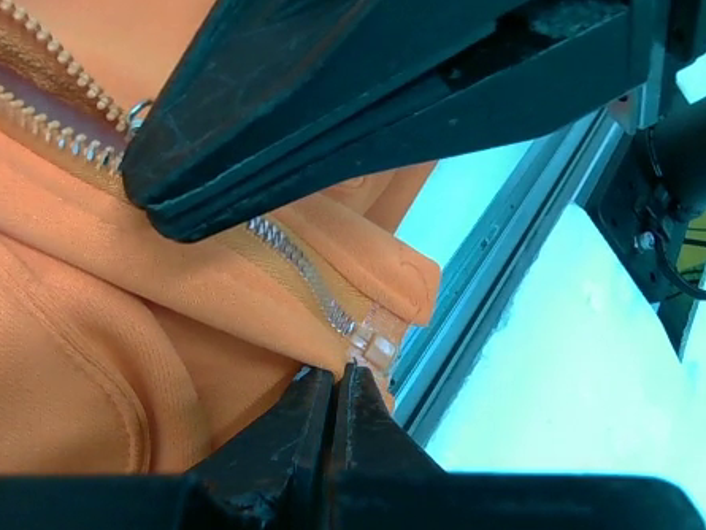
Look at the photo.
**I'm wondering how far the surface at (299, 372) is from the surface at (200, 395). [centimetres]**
approximately 2.3 centimetres

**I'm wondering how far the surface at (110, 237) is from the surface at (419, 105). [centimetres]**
approximately 6.5 centimetres

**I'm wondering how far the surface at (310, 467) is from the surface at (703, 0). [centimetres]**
approximately 10.0 centimetres

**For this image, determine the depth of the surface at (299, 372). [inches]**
approximately 5.3 inches

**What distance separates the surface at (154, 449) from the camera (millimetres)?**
approximately 129 millimetres

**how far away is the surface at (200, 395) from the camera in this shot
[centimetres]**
approximately 13.6 centimetres

